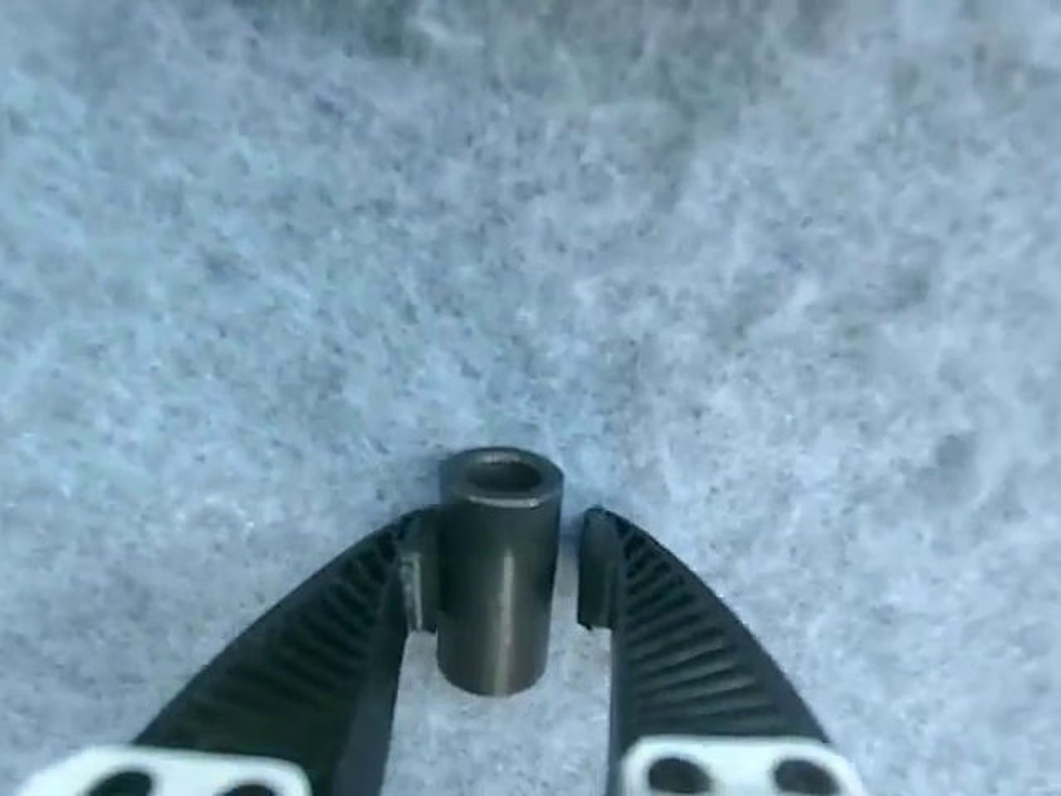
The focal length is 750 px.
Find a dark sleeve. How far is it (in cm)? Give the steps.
Pixel: (499, 596)
Edges: (463, 688), (490, 447)
Span in pixels = sqrt((490 - 463)^2 + (688 - 447)^2) = 243 px
Real span: about 3.7 cm
Depth = focal length * real span / span in pixels = 750 * 3.7 / 243 = 11.4 cm
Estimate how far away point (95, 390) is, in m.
0.11
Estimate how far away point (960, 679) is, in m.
0.13
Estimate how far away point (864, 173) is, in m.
0.10
